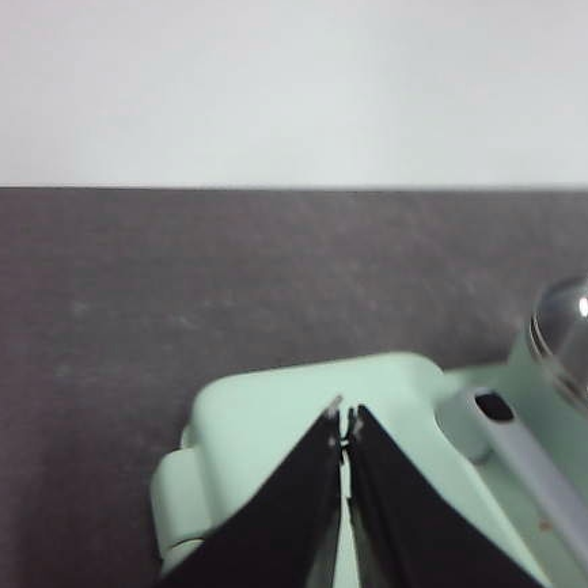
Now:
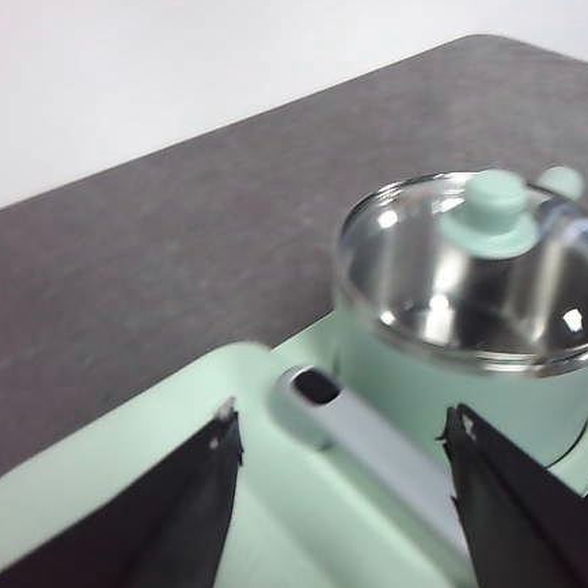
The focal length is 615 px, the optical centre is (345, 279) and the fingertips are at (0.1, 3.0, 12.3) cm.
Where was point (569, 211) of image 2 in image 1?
out of view
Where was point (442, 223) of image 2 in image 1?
out of view
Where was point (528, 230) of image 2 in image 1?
out of view
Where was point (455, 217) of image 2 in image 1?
out of view
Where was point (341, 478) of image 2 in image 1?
[487, 490]
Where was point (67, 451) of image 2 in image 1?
[258, 383]
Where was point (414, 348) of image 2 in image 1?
[584, 407]
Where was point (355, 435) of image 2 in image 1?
[519, 455]
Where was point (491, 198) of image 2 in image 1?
out of view
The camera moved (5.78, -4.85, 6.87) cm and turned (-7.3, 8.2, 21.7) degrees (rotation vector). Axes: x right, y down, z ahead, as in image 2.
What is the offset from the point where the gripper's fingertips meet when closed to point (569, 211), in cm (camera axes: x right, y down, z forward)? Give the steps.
Match in image 1: out of view, so can't triangulate
Depth by eye ≈ 34.4 cm
Right of the camera = (x − centre x) × depth ÷ focal length = (569 − 345) × 34.4 ÷ 615 = 12.5 cm
Down from the camera = (y − centre y) × depth ÷ focal length = (211 − 279) × 34.4 ÷ 615 = -3.8 cm
From the fingertips = (right, down, depth) − fingertips = (12.5, -3.8, 34.4) − (0.1, 3.0, 12.3) = (12.4, -6.8, 22.1) cm
Is that point where the fingertips would close? no
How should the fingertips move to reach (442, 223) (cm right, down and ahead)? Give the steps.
Match in image 1: out of view, so can't triangulate
Depth by eye ≈ 32.3 cm
Right of the camera = (x − centre x) × depth ÷ focal length = (442 − 345) × 32.3 ÷ 615 = 5.1 cm
Down from the camera = (y − centre y) × depth ÷ focal length = (223 − 279) × 32.3 ÷ 615 = -2.9 cm
From the fingertips = (right, down, depth) − fingertips = (5.1, -2.9, 32.3) − (0.1, 3.0, 12.3) = (5.0, -5.9, 20.0) cm
Is that point where the fingertips would close? no
